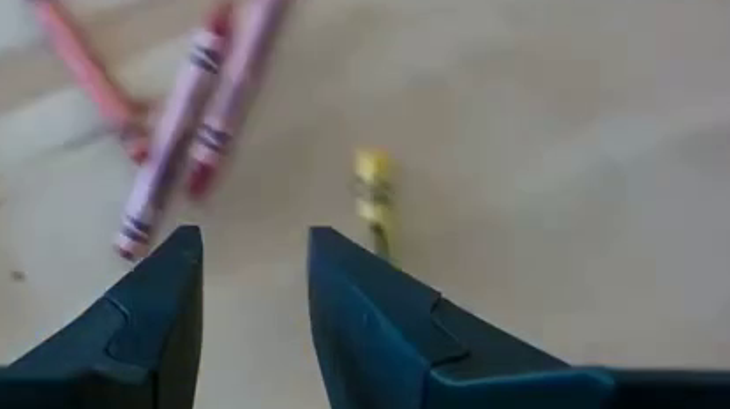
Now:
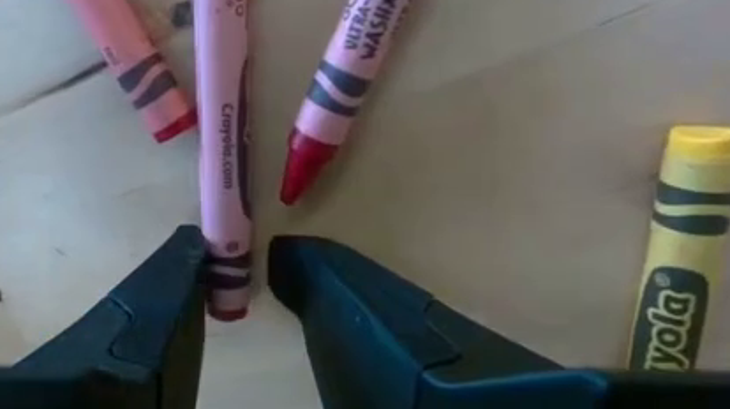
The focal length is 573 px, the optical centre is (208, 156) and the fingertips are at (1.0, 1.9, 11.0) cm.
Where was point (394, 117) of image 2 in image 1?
[242, 155]
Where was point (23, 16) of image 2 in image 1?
[63, 109]
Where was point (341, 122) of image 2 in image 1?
[216, 156]
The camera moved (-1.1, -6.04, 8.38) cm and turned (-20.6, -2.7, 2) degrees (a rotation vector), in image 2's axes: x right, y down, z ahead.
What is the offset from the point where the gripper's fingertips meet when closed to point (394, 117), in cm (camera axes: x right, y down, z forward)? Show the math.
Same point in image 1: (242, 155)
Lens distortion: small
With the camera's turn undone = (242, 155) rotated by (20.6, 2.7, -2) degrees = (269, -63)
Disparity in y = -63 - 117 = -180 px
Pixels from centre = -63 - 156 = -219 px
Depth = (focal length · move down - pixels from centre · move ahead) / disparity = (573 · (-6.04) - (-219) · 8.38) / (-180) = (-3460.92 - (-1835.22)) / (-180) = -1625.7 / (-180) = 9.0 cm
Right of the camera = (x - centre x) · depth / focal length = (394 - 208) · 9.0 / 573 = 2.9 cm
Down from the camera = (y - centre y) · depth / focal length = (117 - 156) · 9.0 / 573 = -0.6 cm
Offset = (right, down, depth) - fingertips = (2.9, -0.6, 9.0) - (1.0, 1.9, 11.0) = (1.9, -2.5, -2.0) cm
Between the fingers? no
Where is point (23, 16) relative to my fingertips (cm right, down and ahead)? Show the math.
Same point in image 1: (63, 109)
Lens distortion: small
With the camera's turn undone = (63, 109) rotated by (20.6, 2.7, -2) degrees = (73, -107)
Disparity in y = -107 - 16 = -123 px
Pixels from centre = -107 - 156 = -263 px
Depth = (focal length · move down - pixels from centre · move ahead) / disparity = (573 · (-6.04) - (-263) · 8.38) / (-123) = (-3460.92 - (-2203.94)) / (-123) = -1256.98 / (-123) = 10.2 cm
Right of the camera = (x - centre x) · depth / focal length = (23 - 208) · 10.2 / 573 = -3.3 cm
Down from the camera = (y - centre y) · depth / focal length = (16 - 156) · 10.2 / 573 = -2.5 cm
Offset = (right, down, depth) - fingertips = (-3.3, -2.5, 10.2) - (1.0, 1.9, 11.0) = (-4.3, -4.4, -0.8) cm
Between the fingers? no
